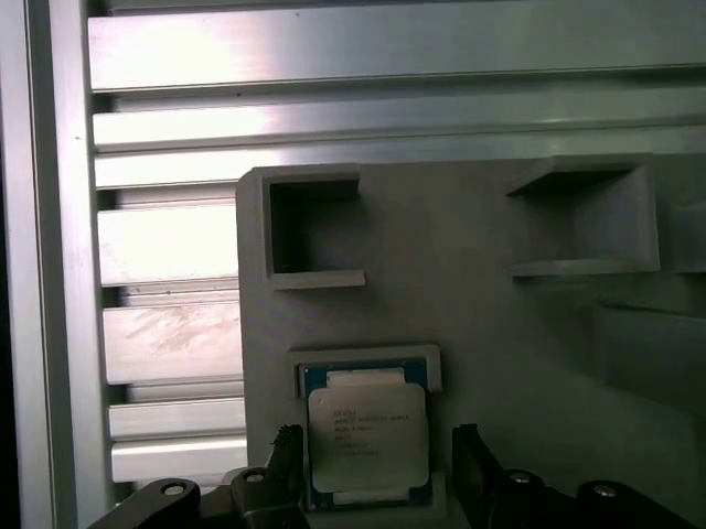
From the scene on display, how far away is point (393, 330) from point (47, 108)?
0.549ft

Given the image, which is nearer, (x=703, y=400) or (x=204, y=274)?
(x=703, y=400)

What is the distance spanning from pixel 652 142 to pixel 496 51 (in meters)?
0.077

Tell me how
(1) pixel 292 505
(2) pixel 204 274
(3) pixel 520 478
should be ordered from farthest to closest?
(2) pixel 204 274
(3) pixel 520 478
(1) pixel 292 505

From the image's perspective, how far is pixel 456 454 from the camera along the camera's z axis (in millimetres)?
144

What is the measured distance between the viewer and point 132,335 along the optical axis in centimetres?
17.8

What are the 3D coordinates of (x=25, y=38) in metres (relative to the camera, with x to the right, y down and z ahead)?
(-0.133, -0.095, 0.177)

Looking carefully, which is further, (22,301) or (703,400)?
(22,301)

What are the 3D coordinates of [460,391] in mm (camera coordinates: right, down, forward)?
(43, 48, 174)

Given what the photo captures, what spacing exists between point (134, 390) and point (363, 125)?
0.477 feet

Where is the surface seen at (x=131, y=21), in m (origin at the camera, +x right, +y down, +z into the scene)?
(-0.091, -0.103, 0.178)

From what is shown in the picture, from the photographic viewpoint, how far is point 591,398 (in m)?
0.175

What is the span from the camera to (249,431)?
17.1cm

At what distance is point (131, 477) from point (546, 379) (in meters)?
0.173

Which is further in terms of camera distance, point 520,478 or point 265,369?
point 265,369

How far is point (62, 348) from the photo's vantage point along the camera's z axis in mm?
176

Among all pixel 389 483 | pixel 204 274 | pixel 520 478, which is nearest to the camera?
pixel 520 478

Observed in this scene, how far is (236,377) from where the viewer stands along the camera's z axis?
178mm

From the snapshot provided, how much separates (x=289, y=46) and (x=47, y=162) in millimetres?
110

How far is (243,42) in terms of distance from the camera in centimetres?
17.9

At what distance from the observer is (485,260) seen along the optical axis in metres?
0.174

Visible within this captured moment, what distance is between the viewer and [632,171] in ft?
0.457
